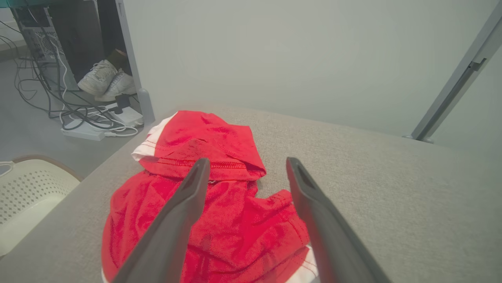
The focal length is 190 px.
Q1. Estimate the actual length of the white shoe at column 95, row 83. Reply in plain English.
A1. Roughly 20 cm at its longest.

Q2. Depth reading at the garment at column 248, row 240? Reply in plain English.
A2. Maybe 16 cm.

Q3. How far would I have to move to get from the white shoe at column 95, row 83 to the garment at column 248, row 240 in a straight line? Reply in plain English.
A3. Roughly 118 cm.

